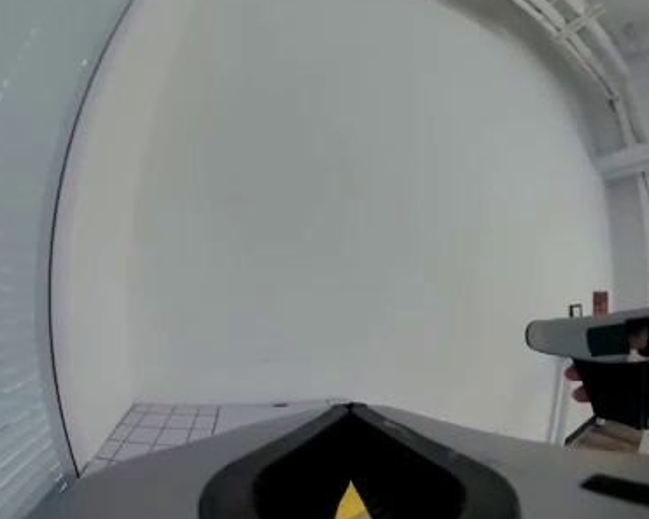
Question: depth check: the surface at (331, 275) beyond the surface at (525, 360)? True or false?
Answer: false

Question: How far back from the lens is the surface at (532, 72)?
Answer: approximately 108 centimetres

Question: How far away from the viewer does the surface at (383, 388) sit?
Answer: approximately 62 centimetres

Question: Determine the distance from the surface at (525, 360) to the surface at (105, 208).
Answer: approximately 139 centimetres

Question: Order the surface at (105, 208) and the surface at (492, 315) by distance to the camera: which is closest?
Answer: the surface at (105, 208)

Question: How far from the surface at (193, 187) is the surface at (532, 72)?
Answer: approximately 179 centimetres

